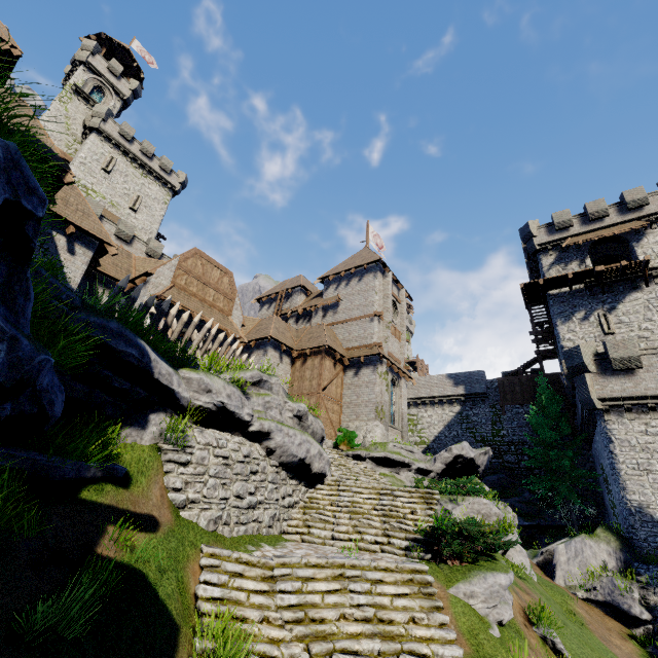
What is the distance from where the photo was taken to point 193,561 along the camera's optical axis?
22.8ft

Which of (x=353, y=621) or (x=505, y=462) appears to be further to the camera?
(x=505, y=462)

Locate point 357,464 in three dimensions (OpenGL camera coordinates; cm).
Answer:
(176, -842, -2050)

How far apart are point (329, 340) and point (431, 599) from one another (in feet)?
62.9

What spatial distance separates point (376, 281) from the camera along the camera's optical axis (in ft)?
95.7

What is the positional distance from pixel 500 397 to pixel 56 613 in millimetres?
37770

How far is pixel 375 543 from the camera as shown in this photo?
1061 cm

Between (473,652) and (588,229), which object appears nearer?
(473,652)

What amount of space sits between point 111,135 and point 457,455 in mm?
48205

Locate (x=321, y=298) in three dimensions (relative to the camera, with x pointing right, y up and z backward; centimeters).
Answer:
(-76, 298, -3234)

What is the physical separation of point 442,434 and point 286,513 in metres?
29.0

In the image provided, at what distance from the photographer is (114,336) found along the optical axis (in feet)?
21.4

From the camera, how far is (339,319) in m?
29.7

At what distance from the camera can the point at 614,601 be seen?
15.3 m

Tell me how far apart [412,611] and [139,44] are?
71263 mm

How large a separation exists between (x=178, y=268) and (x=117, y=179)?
27545 millimetres

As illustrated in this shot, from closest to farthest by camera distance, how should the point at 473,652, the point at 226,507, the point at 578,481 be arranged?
the point at 473,652
the point at 226,507
the point at 578,481

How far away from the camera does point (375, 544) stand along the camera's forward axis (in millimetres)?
10609

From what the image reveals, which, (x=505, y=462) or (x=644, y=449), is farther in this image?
(x=505, y=462)

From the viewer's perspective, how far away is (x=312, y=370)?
24.8m

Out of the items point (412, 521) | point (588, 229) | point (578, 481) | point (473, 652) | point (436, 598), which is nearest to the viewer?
point (473, 652)

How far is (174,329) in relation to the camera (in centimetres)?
1268

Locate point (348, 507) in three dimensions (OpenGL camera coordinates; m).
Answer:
(0.72, -6.73, -12.41)
